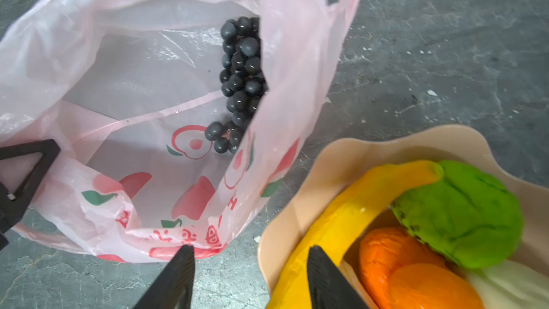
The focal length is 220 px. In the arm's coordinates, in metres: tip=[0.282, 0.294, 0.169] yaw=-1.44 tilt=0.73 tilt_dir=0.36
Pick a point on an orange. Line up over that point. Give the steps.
Orange: pixel (431, 297)
Going straight down, the gripper lands at: (271, 222)
Error right in the picture ≈ 0.098 m
Error up in the picture ≈ -0.035 m
Picture right, in the arm's axes = (cos(yaw), sin(yaw)) = (cos(-1.44), sin(-1.44)) = (0.130, -0.991)
Picture up, in the arm's axes = (-sin(yaw), cos(yaw)) = (0.991, 0.130)
Move = error right × picture right + error up × picture up = 0.098 × (0.130, -0.991) + (-0.035) × (0.991, 0.130) = (-0.022, -0.102) m
New position = tip + move = (0.282, 0.294) + (-0.022, -0.102) = (0.260, 0.192) m
Distance to move = √((-0.022)² + (-0.102)²) = 0.104 m
Lined up before the move (within 0.02 m)? 0.104 ≥ 0.02, so no
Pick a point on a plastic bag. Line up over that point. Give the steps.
Plastic bag: pixel (78, 74)
Going straight down, the gripper lands at: (271, 222)
Error right in the picture ≈ -0.183 m
Error up in the picture ≈ 0.129 m
Picture right, in the arm's axes = (cos(yaw), sin(yaw)) = (cos(-1.44), sin(-1.44)) = (0.130, -0.991)
Picture up, in the arm's axes = (-sin(yaw), cos(yaw)) = (0.991, 0.130)
Move = error right × picture right + error up × picture up = -0.183 × (0.130, -0.991) + 0.129 × (0.991, 0.130) = (0.104, 0.198) m
New position = tip + move = (0.282, 0.294) + (0.104, 0.198) = (0.386, 0.492) m
Distance to move = √(0.104² + 0.198²) = 0.224 m
Lined up before the move (within 0.02 m)? 0.224 ≥ 0.02, so no
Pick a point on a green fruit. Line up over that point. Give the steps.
Green fruit: pixel (462, 213)
Going straight down, the gripper lands at: (271, 222)
Error right in the picture ≈ 0.127 m
Error up in the picture ≈ 0.009 m
Picture right, in the arm's axes = (cos(yaw), sin(yaw)) = (cos(-1.44), sin(-1.44)) = (0.130, -0.991)
Picture up, in the arm's axes = (-sin(yaw), cos(yaw)) = (0.991, 0.130)
Move = error right × picture right + error up × picture up = 0.127 × (0.130, -0.991) + 0.009 × (0.991, 0.130) = (0.025, -0.125) m
New position = tip + move = (0.282, 0.294) + (0.025, -0.125) = (0.307, 0.169) m
Distance to move = √(0.025² + (-0.125)²) = 0.127 m
Lined up before the move (within 0.02 m)? 0.127 ≥ 0.02, so no
